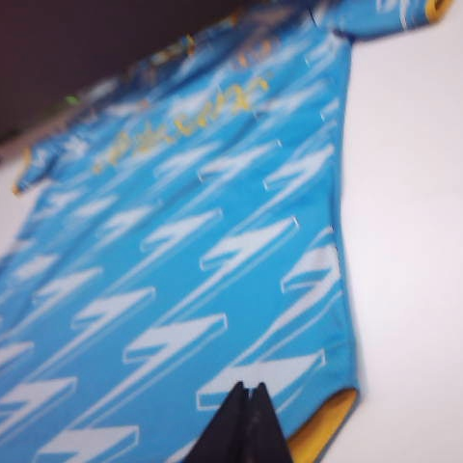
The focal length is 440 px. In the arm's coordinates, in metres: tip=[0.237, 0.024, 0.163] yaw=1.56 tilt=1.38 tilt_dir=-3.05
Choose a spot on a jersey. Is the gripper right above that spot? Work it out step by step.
Jersey: pixel (175, 261)
Going straight down, the gripper lands: below the picture
Offset right in the picture: about -0.178 m
Offset up in the picture: about 0.212 m
Picture right, in the arm's axes = (cos(yaw), sin(yaw)) = (cos(1.56), sin(1.56)) = (0.011, 1.000)
Picture up, in the arm's axes = (-sin(yaw), cos(yaw)) = (-1.000, 0.011)
Move = offset right * picture right + offset up * picture up = -0.178 * (0.011, 1.000) + 0.212 * (-1.000, 0.011) = (-0.214, -0.176) m
Target = tip + move = (0.237, 0.024) + (-0.214, -0.176) = (0.023, -0.152) m
Length of the move = sqrt((-0.214)^2 + (-0.176)^2) = 0.277 m
Lined up (within 0.02 m)? 0.277 >= 0.02, so no
